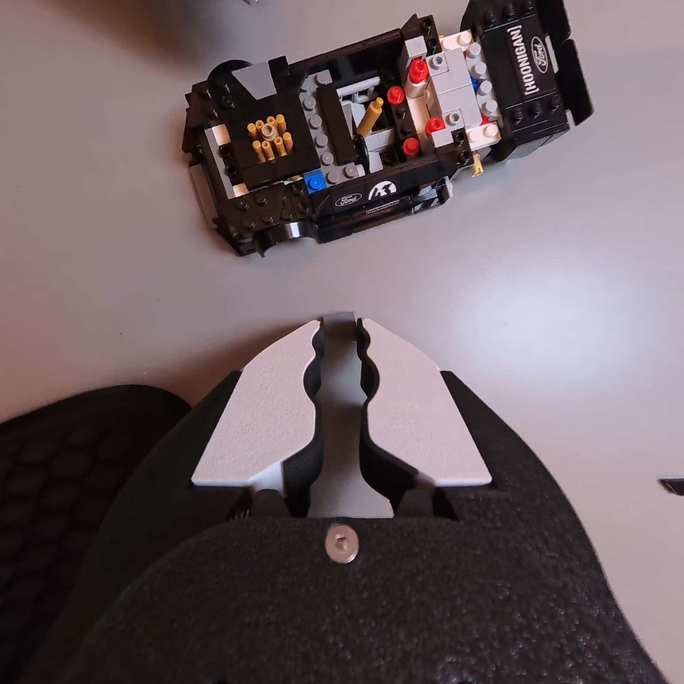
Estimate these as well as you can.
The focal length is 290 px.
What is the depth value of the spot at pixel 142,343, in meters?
about 0.149 m

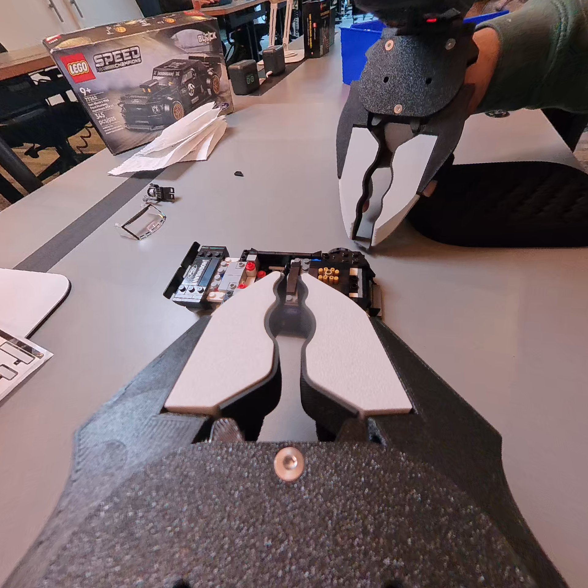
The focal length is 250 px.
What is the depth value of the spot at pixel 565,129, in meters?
about 0.608 m

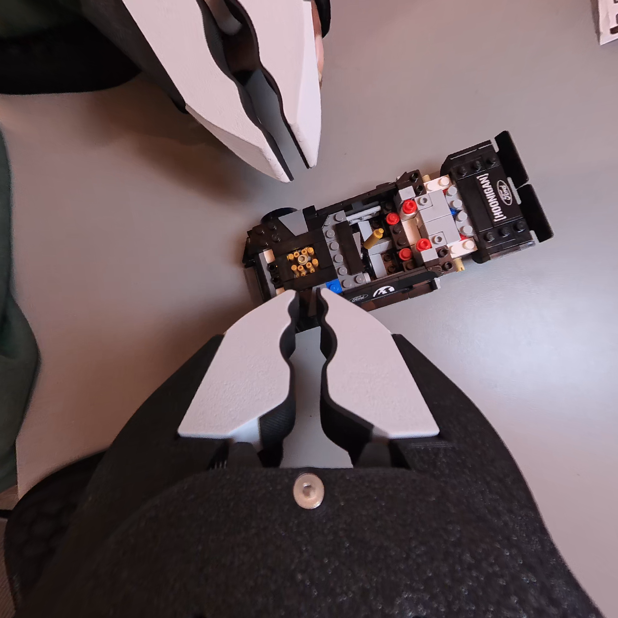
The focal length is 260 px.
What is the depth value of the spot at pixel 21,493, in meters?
about 0.198 m

